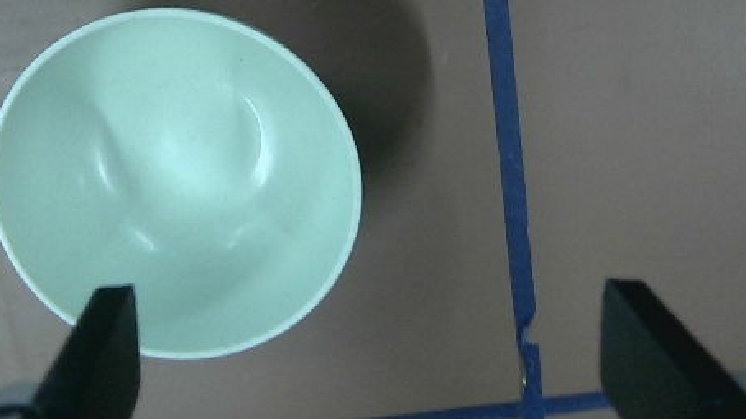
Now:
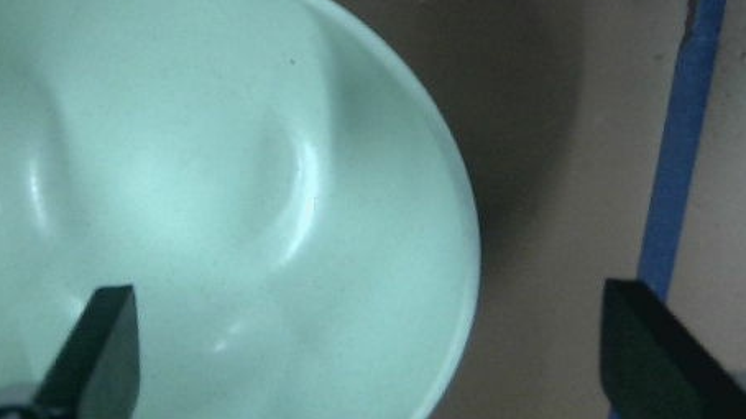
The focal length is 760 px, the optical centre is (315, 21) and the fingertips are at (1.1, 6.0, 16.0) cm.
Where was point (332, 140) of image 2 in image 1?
[276, 105]
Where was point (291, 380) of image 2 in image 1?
[282, 257]
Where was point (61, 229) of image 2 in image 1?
[125, 195]
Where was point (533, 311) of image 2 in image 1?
[439, 185]
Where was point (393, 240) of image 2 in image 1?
[321, 155]
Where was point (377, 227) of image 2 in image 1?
[312, 154]
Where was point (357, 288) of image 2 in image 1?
[309, 190]
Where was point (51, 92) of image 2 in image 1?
[100, 111]
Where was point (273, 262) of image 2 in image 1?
[258, 187]
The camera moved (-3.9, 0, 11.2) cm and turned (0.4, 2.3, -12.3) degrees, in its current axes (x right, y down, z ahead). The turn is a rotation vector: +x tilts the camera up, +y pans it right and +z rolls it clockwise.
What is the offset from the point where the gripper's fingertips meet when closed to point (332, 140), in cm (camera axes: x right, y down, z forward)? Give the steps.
Match in image 1: (276, 105)
Lens distortion: small
Corrected for the turn = (276, 105) rotated by (-0.4, -2.3, 12.3) degrees = (228, 97)
Parallax in x = 228 - 332 = -104 px
Pixels from centre = 228 - 315 = -87 px
Depth = (focal length * move right - pixels from centre * move ahead) / parallax = (760 * (-3.9) - (-87) * 11.2) / (-104) = (-2964 - (-974.4)) / (-104) = -1989.6 / (-104) = 19.1 cm
Right of the camera = (x - centre x) * depth / focal length = (332 - 315) * 19.1 / 760 = 0.4 cm
Down from the camera = (y - centre y) * depth / focal length = (140 - 21) * 19.1 / 760 = 3.0 cm
From the fingertips = (right, down, depth) - fingertips = (0.4, 3.0, 19.1) - (1.1, 6.0, 16.0) = (-0.7, -3.0, 3.1) cm
Would closing now pinch that exact spot? no
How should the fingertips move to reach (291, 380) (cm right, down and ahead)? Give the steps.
Match in image 1: (282, 257)
Lens distortion: small
Corrected for the turn = (282, 257) rotated by (-0.4, -2.3, 12.3) degrees = (201, 248)
Parallax in y = 248 - 380 = -132 px
Pixels from centre = 248 - 21 = 227 px
Depth = (focal length * move down - pixels from centre * move ahead) / parallax = (760 * 0 - 227 * 11.2) / (-132) = (0 - 2542.4) / (-132) = -2542.4 / (-132) = 19.3 cm
Right of the camera = (x - centre x) * depth / focal length = (291 - 315) * 19.3 / 760 = -0.6 cm
Down from the camera = (y - centre y) * depth / focal length = (380 - 21) * 19.3 / 760 = 9.1 cm
From the fingertips = (right, down, depth) - fingertips = (-0.6, 9.1, 19.3) - (1.1, 6.0, 16.0) = (-1.7, 3.1, 3.3) cm
Would closing now pinch that exact spot? no
